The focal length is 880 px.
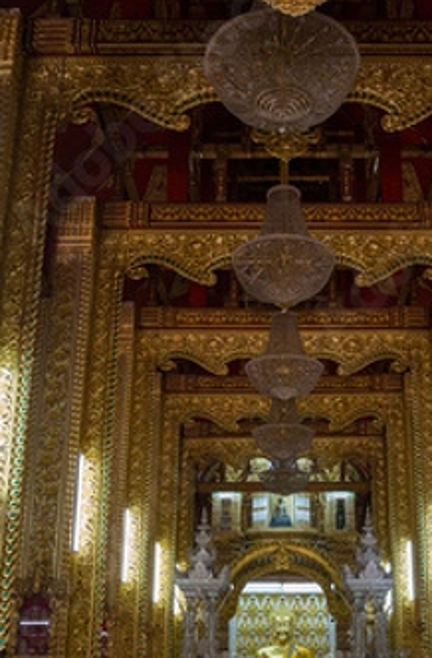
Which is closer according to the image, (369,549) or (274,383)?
(274,383)

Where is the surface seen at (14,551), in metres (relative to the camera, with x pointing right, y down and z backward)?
(-1.69, 1.88, -7.38)

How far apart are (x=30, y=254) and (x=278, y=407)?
8448 mm

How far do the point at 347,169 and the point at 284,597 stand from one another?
51.5 feet

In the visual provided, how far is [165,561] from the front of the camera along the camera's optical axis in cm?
1853

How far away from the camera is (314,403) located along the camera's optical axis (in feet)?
62.9

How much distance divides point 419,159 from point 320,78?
22.1ft

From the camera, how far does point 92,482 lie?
11.1 m

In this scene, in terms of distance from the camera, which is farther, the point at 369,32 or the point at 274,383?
the point at 274,383

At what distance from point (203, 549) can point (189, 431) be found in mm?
3177

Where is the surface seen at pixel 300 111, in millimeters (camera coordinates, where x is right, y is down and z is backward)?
(675, -1711, -7120)

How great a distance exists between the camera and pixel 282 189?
9487mm

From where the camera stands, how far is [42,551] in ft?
32.5

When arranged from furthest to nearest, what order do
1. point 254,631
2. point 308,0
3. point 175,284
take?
point 254,631 → point 175,284 → point 308,0

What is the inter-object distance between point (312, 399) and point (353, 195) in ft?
18.4

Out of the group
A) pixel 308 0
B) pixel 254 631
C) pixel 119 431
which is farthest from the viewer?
pixel 254 631

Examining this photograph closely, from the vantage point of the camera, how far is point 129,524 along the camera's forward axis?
15181 millimetres

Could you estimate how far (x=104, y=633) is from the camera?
12800mm

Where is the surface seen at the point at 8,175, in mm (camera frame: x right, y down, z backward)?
(-1923, -1418, -8549)

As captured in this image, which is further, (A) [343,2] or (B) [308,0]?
(A) [343,2]

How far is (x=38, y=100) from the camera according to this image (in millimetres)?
9296

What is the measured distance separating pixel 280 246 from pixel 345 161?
15.8 feet

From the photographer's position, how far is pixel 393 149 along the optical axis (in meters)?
12.8
